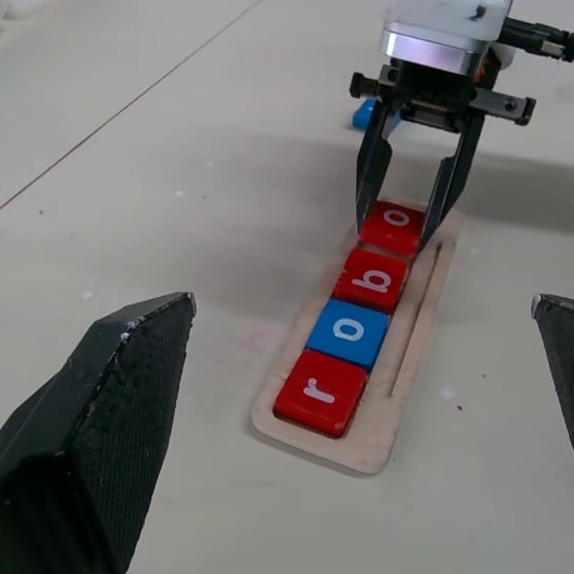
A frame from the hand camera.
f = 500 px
(1) Can you tell whether the blue block at (349,331) is broader than 0.07 m? (yes/no)
Solution: No
(2) How far back from the lens is the blue block at (349,331), in m? No need to be exact. Answer in a sentence.
Solution: The distance between the camera and the blue block at (349,331) comes out to 0.23 m.
